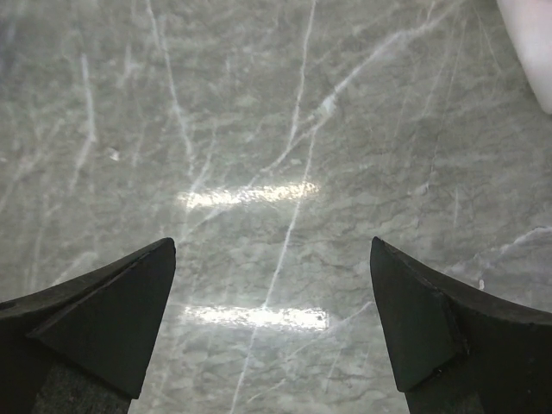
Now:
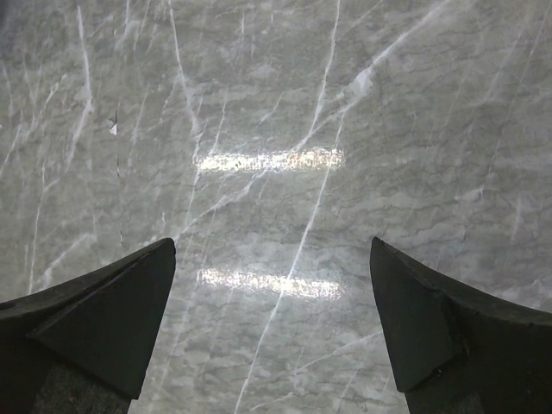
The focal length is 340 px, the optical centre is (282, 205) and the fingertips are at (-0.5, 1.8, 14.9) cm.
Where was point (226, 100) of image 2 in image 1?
[216, 126]
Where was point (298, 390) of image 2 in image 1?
[290, 376]
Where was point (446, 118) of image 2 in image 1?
[395, 131]
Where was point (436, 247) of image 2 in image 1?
[397, 235]
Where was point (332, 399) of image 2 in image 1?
[320, 380]
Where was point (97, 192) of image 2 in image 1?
[98, 213]
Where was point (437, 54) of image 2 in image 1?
[384, 82]
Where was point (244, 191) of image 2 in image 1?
[234, 201]
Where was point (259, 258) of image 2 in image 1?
[249, 259]
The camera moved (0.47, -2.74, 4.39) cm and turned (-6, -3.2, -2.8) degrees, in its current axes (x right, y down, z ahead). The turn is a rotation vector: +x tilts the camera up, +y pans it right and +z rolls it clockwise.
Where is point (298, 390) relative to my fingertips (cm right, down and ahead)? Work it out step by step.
In image 1: (290, 376)
Lens distortion: small
Corrected for the turn = (290, 376) rotated by (6, 3.2, 2.8) degrees = (301, 334)
Parallax in y = 334 - 390 = -56 px
Pixels from centre = 334 - 205 = 129 px
Depth = (focal length * move down - pixels from centre * move ahead) / parallax = (340 * (-2.74) - 129 * 4.39) / (-56) = (-931.6 - 566.31) / (-56) = -1497.91 / (-56) = 26.7 cm
Right of the camera = (x - centre x) * depth / focal length = (298 - 282) * 26.7 / 340 = 1.3 cm
Down from the camera = (y - centre y) * depth / focal length = (390 - 205) * 26.7 / 340 = 14.5 cm
Offset = (right, down, depth) - fingertips = (1.3, 14.5, 26.7) - (-0.5, 1.8, 14.9) = (1.8, 12.7, 11.8) cm
Between the fingers? no
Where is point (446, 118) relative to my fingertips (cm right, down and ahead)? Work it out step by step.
In image 1: (395, 131)
Lens distortion: small
Corrected for the turn = (395, 131) rotated by (6, 3.2, 2.8) degrees = (425, 97)
Parallax in x = 425 - 446 = -21 px
Pixels from centre = 425 - 282 = 143 px
Depth = (focal length * move right - pixels from centre * move ahead) / parallax = (340 * 0.47 - 143 * 4.39) / (-21) = (159.8 - 627.77) / (-21) = -467.97 / (-21) = 22.3 cm
Right of the camera = (x - centre x) * depth / focal length = (446 - 282) * 22.3 / 340 = 10.8 cm
Down from the camera = (y - centre y) * depth / focal length = (118 - 205) * 22.3 / 340 = -5.7 cm
Offset = (right, down, depth) - fingertips = (10.8, -5.7, 22.3) - (-0.5, 1.8, 14.9) = (11.3, -7.5, 7.4) cm
Between the fingers? no
